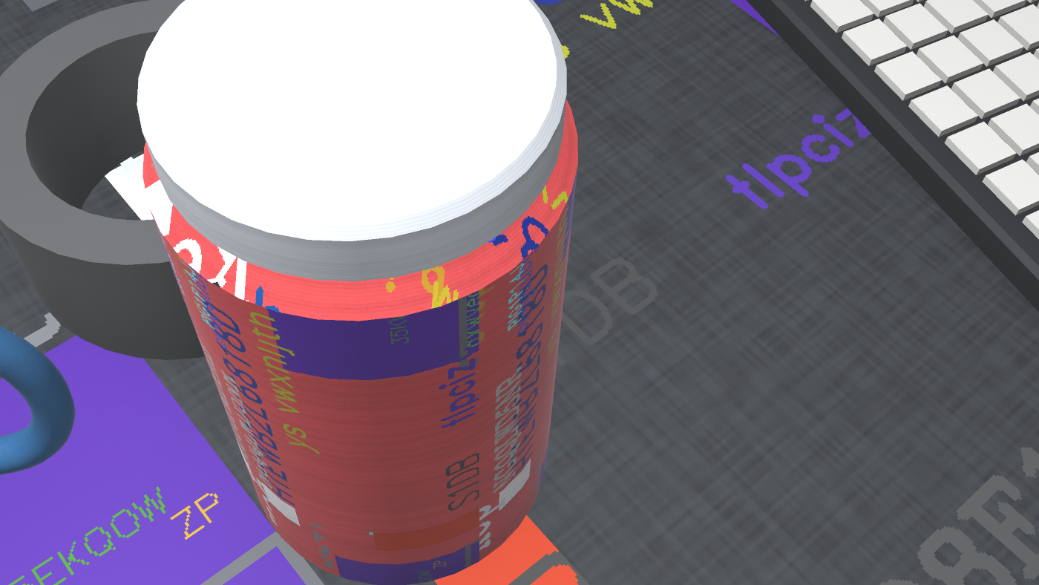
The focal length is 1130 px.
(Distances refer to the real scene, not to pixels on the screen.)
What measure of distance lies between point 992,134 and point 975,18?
5.8 centimetres

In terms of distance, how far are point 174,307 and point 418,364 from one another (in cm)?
13.5

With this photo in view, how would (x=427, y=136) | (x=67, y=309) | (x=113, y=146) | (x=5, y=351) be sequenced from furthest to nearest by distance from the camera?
(x=113, y=146)
(x=67, y=309)
(x=5, y=351)
(x=427, y=136)

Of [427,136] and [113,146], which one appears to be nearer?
[427,136]

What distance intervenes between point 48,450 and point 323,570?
0.077 meters

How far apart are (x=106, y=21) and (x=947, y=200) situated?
0.278m

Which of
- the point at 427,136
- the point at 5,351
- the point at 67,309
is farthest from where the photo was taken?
the point at 67,309

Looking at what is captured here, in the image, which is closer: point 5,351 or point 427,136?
point 427,136

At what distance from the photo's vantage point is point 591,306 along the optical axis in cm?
35.6

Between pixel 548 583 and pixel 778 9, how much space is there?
23.5cm

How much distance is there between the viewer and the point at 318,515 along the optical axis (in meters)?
0.267

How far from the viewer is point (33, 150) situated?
1.091 feet

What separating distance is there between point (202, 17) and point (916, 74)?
27.4cm

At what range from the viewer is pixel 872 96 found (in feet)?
1.292

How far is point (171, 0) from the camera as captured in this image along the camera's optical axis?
361 mm

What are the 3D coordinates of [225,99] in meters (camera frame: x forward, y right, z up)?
(0.195, -0.051, 0.033)

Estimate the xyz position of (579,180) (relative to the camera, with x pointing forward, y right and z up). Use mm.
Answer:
(386, 20, 38)

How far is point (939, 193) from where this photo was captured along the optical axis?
378 mm

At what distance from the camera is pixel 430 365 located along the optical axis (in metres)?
0.211

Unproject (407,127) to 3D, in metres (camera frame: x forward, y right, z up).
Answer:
(0.193, -0.019, 0.028)

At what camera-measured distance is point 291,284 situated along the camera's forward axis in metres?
0.193

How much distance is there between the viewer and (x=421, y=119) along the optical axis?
19.4cm

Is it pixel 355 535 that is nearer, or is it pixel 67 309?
pixel 355 535
